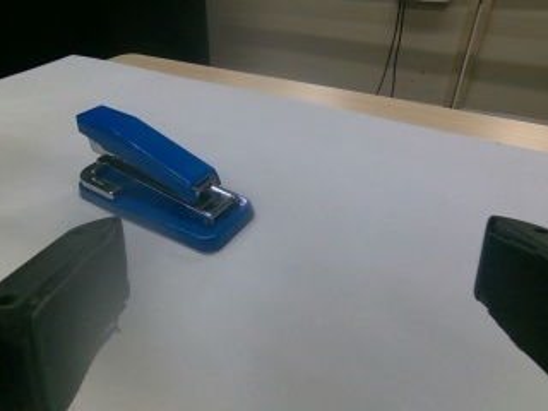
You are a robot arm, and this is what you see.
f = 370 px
Please report the distance between the lens and the surface at (2, 23).
Roughly 74.9 cm from the viewpoint.
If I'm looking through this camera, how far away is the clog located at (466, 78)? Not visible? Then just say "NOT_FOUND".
NOT_FOUND
Point to a wall, then give the depth in centimetres. Not visible? Then just say "NOT_FOUND".
(504, 52), 120.3 cm
Along the viewing direction, how far away is the blue stapler? Not visible? Then just say "NOT_FOUND".
The camera is 23.1 cm from the blue stapler.
What is the depth value of the white table located at (382, 213)? Not visible? Then just say "NOT_FOUND".
Roughly 24.6 cm from the viewpoint.
